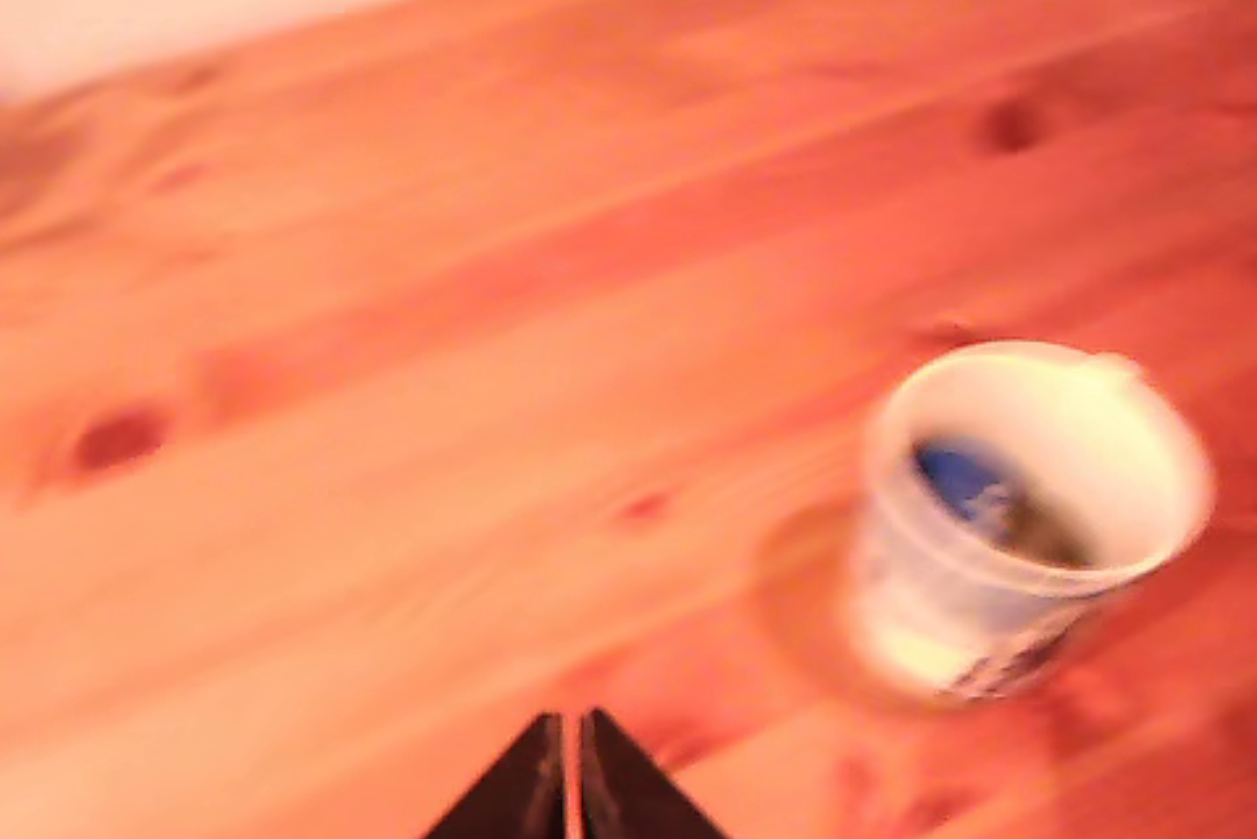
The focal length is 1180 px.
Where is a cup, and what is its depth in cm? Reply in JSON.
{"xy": [961, 619], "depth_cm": 33.0}
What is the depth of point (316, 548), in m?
0.394
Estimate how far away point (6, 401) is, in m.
0.431
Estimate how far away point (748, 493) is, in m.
0.409
